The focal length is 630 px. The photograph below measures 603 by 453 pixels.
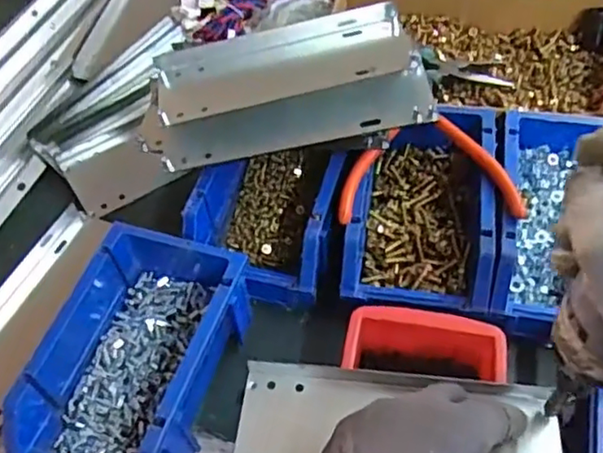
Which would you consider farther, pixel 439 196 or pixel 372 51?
pixel 439 196

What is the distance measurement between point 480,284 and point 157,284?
0.749 feet

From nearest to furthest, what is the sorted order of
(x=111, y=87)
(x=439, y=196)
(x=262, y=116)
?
(x=262, y=116), (x=439, y=196), (x=111, y=87)

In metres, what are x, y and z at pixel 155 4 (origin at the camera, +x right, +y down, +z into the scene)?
(-0.161, -0.246, 0.701)

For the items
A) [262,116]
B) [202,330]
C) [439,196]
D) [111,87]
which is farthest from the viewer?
[111,87]

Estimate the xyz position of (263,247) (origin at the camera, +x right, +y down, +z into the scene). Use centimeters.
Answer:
(-3.0, 1.6, 49.8)

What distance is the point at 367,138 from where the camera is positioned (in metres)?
0.45

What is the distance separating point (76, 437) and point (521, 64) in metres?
0.50

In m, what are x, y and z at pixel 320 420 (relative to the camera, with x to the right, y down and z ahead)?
(0.011, 0.112, 0.367)

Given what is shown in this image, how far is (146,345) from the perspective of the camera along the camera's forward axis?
17.10 inches

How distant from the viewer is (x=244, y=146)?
17.44 inches

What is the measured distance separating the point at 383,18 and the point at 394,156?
0.11 metres

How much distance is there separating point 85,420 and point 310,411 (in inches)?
5.86

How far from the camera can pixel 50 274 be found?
51.0 centimetres

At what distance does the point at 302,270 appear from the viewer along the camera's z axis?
17.15 inches

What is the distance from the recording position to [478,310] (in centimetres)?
42.2

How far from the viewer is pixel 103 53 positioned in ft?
2.12

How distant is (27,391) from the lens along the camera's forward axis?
1.222 feet

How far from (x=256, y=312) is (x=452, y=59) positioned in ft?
1.00

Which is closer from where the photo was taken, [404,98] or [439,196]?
[404,98]

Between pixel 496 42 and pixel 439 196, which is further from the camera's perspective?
pixel 496 42

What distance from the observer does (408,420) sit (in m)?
0.31

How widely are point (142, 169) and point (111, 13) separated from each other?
0.21 metres
